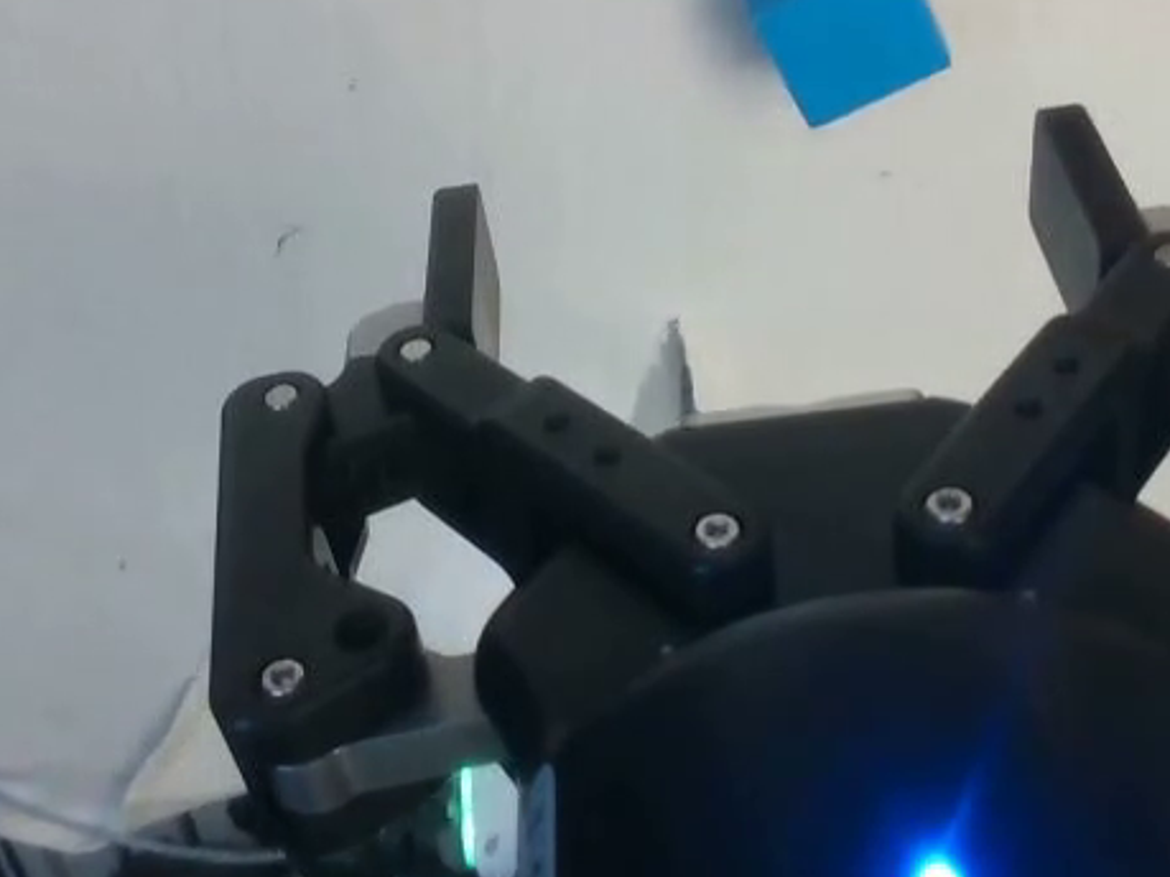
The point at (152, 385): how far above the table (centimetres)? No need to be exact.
roughly 0 centimetres
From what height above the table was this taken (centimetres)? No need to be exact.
roughly 47 centimetres
